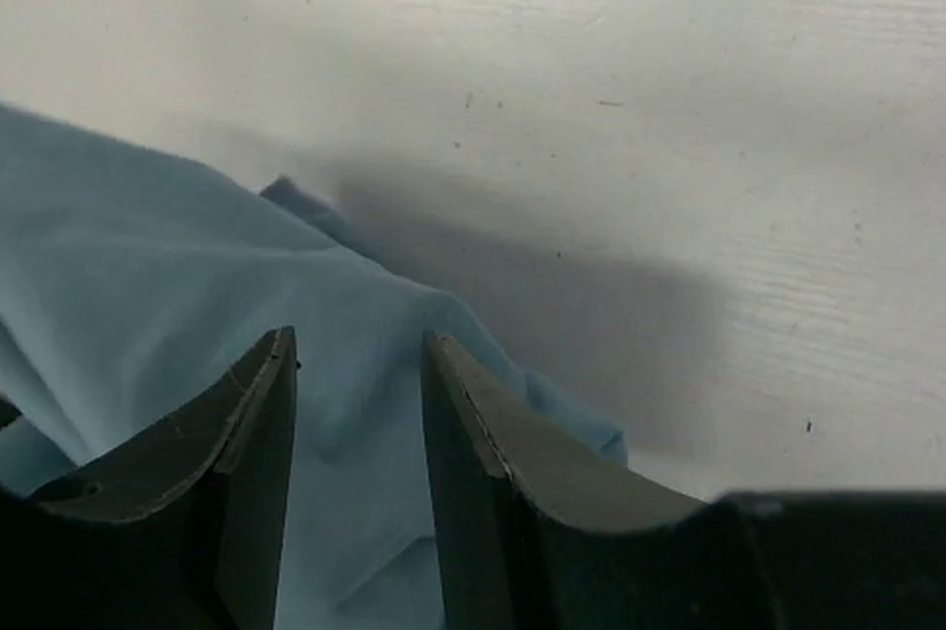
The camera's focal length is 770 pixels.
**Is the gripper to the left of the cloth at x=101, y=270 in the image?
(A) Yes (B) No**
B

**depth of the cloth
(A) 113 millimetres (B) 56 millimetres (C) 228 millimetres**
C

